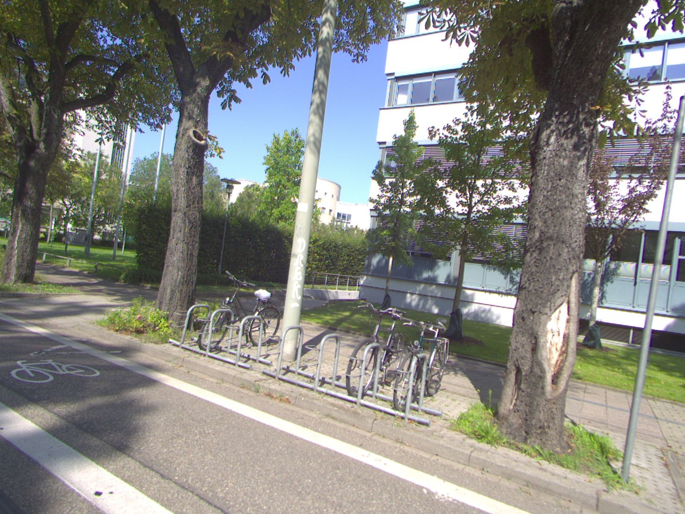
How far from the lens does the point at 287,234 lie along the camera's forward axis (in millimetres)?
22089

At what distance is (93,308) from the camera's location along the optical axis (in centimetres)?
927

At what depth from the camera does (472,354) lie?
29.0 feet

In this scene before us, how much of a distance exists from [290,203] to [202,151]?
24.7 meters

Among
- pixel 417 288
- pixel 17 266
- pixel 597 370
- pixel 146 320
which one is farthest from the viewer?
pixel 417 288

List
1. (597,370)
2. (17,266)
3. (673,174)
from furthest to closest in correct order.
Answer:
(17,266), (597,370), (673,174)

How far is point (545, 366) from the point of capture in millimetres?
4096

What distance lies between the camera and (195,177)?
7506 millimetres

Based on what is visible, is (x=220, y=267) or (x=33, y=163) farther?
(x=220, y=267)

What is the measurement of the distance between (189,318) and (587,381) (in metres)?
7.03

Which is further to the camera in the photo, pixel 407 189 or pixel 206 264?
pixel 206 264

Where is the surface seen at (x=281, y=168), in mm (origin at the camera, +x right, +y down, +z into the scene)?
(-4691, -6439, 32372)

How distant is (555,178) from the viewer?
424cm

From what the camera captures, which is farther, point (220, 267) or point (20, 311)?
point (220, 267)

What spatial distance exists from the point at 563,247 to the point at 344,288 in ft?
76.4

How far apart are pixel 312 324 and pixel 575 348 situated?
284 inches

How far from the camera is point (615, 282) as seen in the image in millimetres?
14383

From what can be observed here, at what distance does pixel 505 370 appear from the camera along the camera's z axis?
796cm

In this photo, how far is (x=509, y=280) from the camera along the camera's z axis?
53.0ft

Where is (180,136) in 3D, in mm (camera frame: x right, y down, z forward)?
(-2857, -2030, 7488)

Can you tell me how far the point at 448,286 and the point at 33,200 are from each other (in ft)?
45.8

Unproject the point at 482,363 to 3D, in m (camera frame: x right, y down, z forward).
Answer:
(2.73, 2.01, 8.19)

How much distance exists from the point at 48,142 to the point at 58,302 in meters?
4.09
